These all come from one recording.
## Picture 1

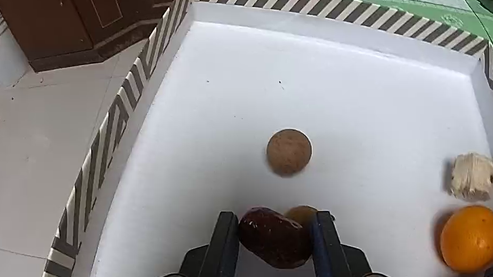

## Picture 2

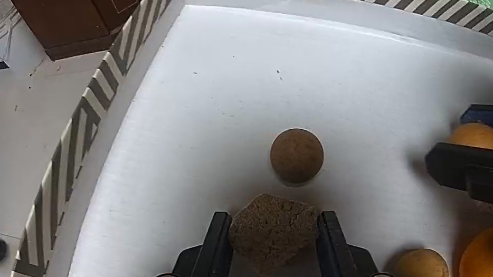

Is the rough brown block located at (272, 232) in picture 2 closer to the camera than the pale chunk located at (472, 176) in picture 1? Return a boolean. True
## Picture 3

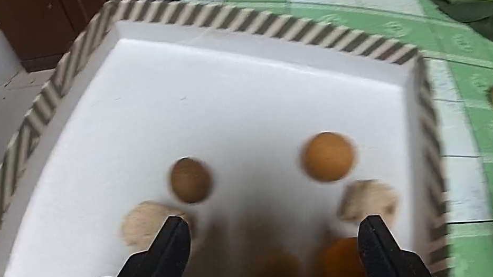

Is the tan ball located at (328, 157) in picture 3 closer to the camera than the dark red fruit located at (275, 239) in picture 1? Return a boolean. False
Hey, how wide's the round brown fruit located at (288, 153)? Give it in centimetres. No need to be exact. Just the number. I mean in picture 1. 2
